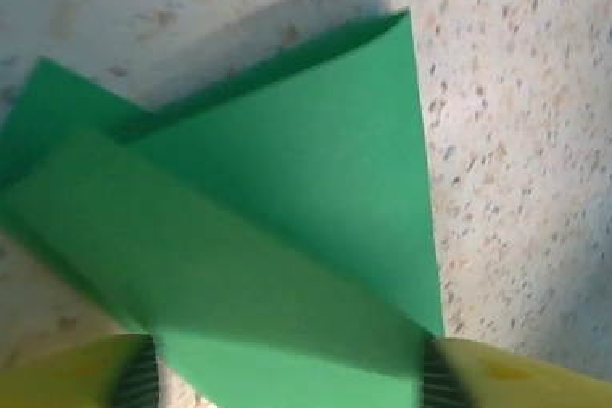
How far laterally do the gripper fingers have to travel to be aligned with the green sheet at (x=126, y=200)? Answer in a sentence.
Compared with the fingertips, the green sheet at (x=126, y=200) sits off to the side by 2 cm to the left.

